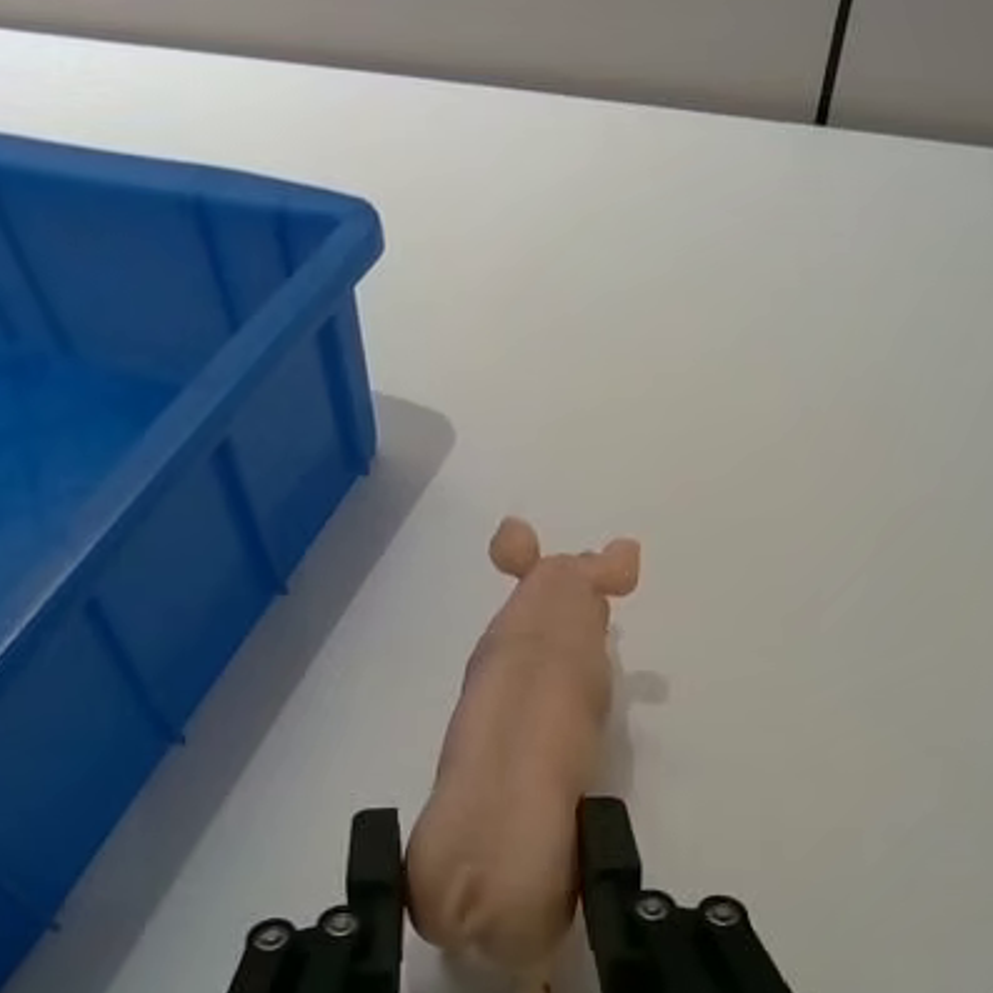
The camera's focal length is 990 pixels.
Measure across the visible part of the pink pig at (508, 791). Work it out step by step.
Real size ≈ 7.8 cm
Endpoints: (476, 959), (553, 556)
Apparent size = sqrt((553 - 476)^2 + (959 - 556)^2) = 410 px
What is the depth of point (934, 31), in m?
0.35
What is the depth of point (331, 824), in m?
0.21
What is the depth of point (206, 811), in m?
0.22
